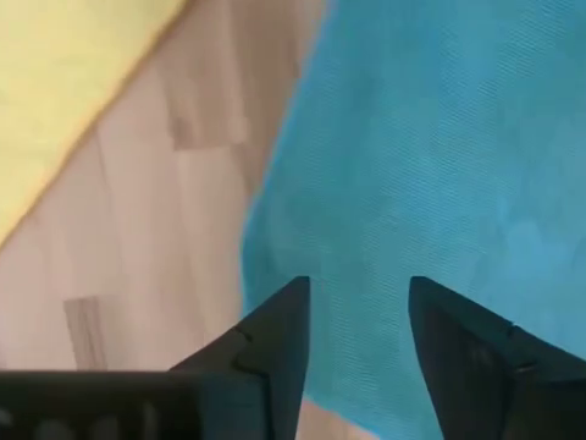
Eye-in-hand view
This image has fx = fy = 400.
gripper needs to avoid the teal towel at x=493, y=160 — move left or right? Answer: Left
Are the fingertips left or right of the yellow towel at x=34, y=59 from this viewpoint? Answer: Right
Would a 60 mm advance of the gripper leave its fingertips short of the spot where they're even with the yellow towel at x=34, y=59? Answer yes or no. Answer: Yes
To be placed on the yellow towel at x=34, y=59, does the teal towel at x=493, y=160 have to go down or up in the frame? Answer: Up
